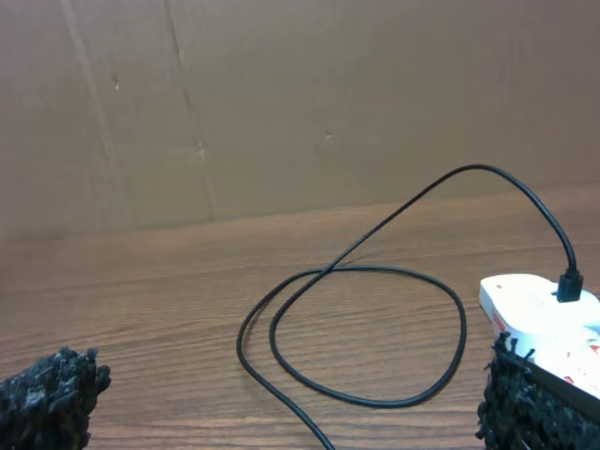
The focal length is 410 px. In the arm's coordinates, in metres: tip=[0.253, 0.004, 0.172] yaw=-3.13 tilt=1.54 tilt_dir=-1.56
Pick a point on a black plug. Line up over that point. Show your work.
Black plug: pixel (569, 289)
Spot straight below the gripper: below the image
Offset right in the image: about 0.178 m
Offset up in the image: about 0.163 m
Image right, in the arm's axes = (cos(yaw), sin(yaw)) = (cos(-3.13), sin(-3.13)) = (-1.000, -0.012)
Image up, in the arm's axes = (-sin(yaw), cos(yaw)) = (0.012, -1.000)
Move = offset right * image right + offset up * image up = 0.178 * (-1.000, -0.012) + 0.163 * (0.012, -1.000) = (-0.176, -0.165) m
Target = tip + move = (0.253, 0.004) + (-0.176, -0.165) = (0.077, -0.161) m
Distance to move = sqrt((-0.176)^2 + (-0.165)^2) = 0.241 m
Lined up already (within 0.02 m)? 0.241 >= 0.02, so no
